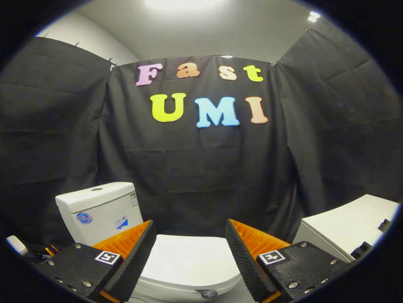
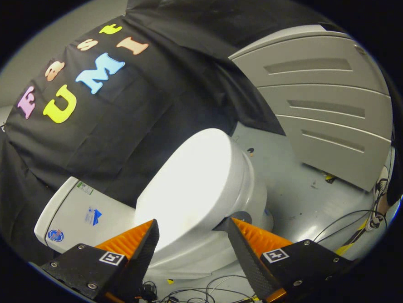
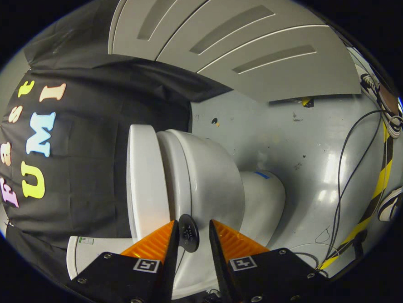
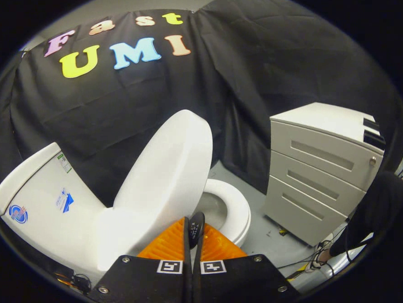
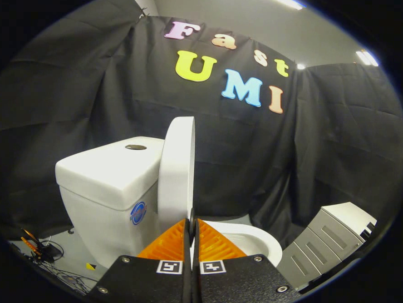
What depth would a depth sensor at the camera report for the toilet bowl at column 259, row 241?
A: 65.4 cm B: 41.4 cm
B: 41.4 cm
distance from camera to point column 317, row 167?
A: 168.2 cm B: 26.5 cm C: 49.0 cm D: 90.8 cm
D: 90.8 cm
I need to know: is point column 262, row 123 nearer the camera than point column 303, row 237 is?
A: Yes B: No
B: No
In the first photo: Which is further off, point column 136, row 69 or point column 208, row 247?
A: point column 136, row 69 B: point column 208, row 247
A: point column 136, row 69
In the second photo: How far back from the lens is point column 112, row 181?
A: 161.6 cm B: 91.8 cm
B: 91.8 cm
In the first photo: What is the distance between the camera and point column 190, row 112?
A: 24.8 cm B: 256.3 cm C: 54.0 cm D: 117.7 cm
D: 117.7 cm
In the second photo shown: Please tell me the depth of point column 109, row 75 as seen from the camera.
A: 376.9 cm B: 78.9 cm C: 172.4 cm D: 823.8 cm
B: 78.9 cm
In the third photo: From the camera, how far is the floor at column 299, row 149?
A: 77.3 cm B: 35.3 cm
B: 35.3 cm
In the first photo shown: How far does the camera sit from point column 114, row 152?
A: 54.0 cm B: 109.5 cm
B: 109.5 cm
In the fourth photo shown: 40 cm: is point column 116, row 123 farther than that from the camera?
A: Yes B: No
A: Yes
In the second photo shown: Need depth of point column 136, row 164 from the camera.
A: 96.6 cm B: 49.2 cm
A: 96.6 cm
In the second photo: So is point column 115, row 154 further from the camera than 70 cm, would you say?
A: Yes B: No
A: Yes
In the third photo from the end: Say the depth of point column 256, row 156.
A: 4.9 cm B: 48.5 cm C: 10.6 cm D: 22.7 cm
B: 48.5 cm
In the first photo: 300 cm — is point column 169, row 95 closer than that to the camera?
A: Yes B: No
A: Yes
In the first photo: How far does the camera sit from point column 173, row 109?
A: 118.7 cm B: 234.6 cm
A: 118.7 cm
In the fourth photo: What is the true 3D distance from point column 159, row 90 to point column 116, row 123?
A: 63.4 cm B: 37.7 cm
B: 37.7 cm
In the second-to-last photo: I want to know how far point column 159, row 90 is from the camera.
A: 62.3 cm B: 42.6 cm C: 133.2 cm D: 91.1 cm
D: 91.1 cm
